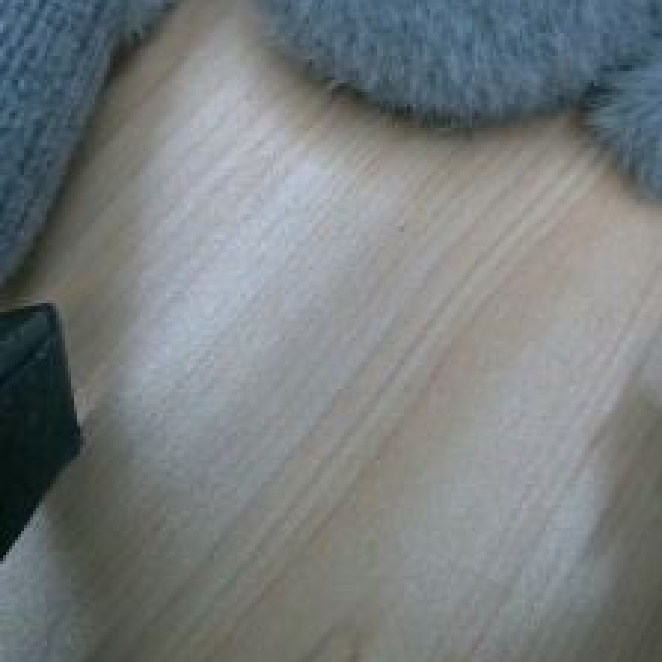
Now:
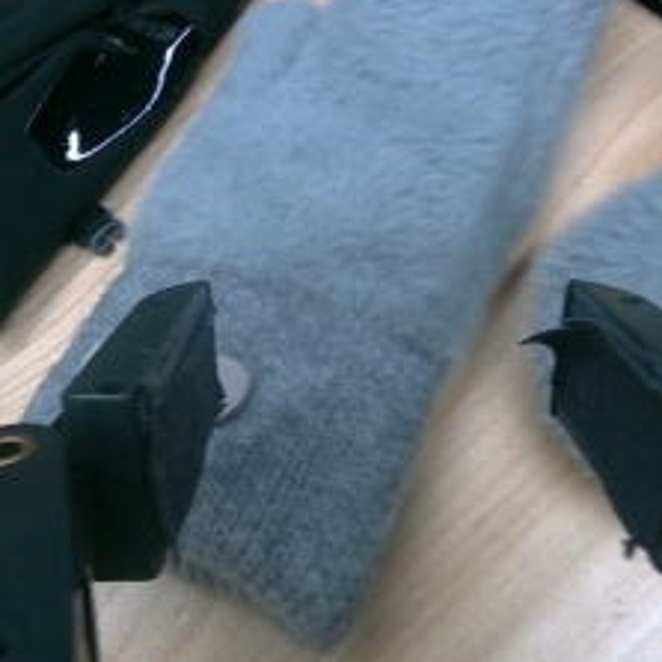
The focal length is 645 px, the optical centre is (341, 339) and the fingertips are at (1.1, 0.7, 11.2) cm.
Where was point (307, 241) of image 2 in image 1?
out of view
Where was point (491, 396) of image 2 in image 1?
[219, 52]
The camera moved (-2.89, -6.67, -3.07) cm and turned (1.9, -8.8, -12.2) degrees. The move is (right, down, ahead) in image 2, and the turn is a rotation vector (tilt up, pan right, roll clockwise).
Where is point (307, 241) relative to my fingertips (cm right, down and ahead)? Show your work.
Match in image 1: out of view, so can't triangulate
Depth ≈ 13.4 cm
Right of the camera = (x − centre x) × depth / focal length = (307 − 341) × 13.4 / 645 = -0.7 cm
Down from the camera = (y − centre y) × depth / focal length = (241 − 339) × 13.4 / 645 = -2.0 cm
From the fingertips = (right, down, depth) − fingertips = (-0.7, -2.0, 13.4) − (1.1, 0.7, 11.2) = (-1.8, -2.7, 2.2) cm
Would closing now pinch that exact spot? no
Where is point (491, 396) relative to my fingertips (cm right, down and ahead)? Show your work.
Match in image 1: (219, 52)
Lens distortion: small
Corrected for the turn = (219, 52) rotated by (-1.9, 8.8, 12.2) degrees = (379, 71)
Disparity in y = 71 − 396 = -325 px
Pixels from centre = 71 − 339 = -268 px
Depth = (focal length × move down − pixels from centre × move ahead) / disparity = (645 × (-6.67) − (-268) × (-3.07)) / (-325) = (-4302.15 − 822.76) / (-325) = -5124.91 / (-325) = 15.8 cm
Right of the camera = (x − centre x) × depth / focal length = (491 − 341) × 15.8 / 645 = 3.7 cm
Down from the camera = (y − centre y) × depth / focal length = (396 − 339) × 15.8 / 645 = 1.4 cm
From the fingertips = (right, down, depth) − fingertips = (3.7, 1.4, 15.8) − (1.1, 0.7, 11.2) = (2.6, 0.7, 4.6) cm
Would closing now pinch that exact spot? no
